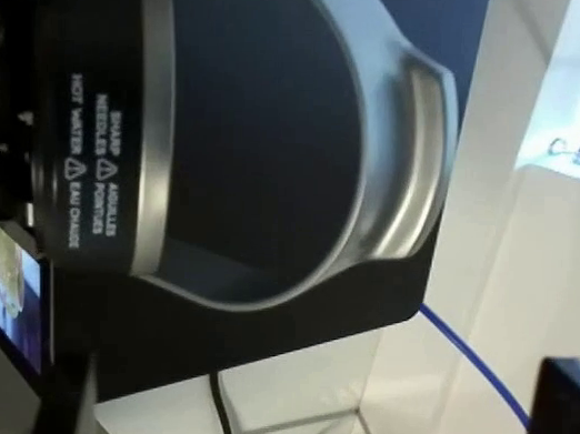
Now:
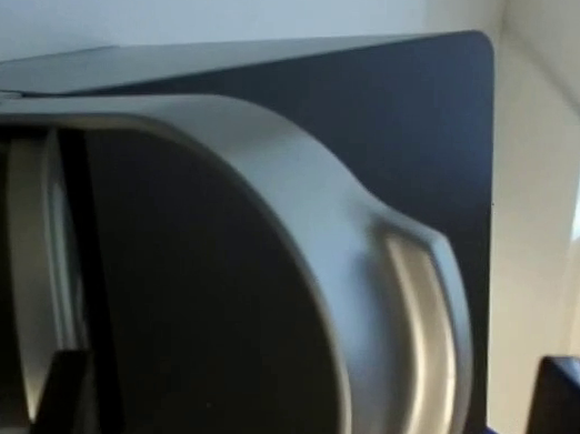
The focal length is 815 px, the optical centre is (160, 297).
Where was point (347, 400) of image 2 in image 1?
[366, 176]
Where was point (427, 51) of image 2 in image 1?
out of view
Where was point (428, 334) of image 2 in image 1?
[427, 142]
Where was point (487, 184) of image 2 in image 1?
[467, 79]
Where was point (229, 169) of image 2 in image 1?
out of view
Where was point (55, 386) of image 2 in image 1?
on the gripper
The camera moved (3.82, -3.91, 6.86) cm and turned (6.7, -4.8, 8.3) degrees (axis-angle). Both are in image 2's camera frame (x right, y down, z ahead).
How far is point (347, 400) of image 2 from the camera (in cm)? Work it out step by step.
Match in image 1: (366, 176)
Lens distortion: small
Corrected for the turn = (366, 176) rotated by (-6.7, 4.8, -8.3) degrees = (424, 236)
Parallax in y = 236 - 400 = -164 px
Pixels from centre = 236 - 297 = -61 px
Depth = (focal length * move down - pixels from centre * move ahead) / parallax = (815 * (-3.91) - (-61) * 6.86) / (-164) = (-3186.65 - (-418.46)) / (-164) = -2768.19 / (-164) = 16.9 cm
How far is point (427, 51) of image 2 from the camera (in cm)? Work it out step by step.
Match in image 1: out of view, so can't triangulate
Estimated depth: about 31.5 cm
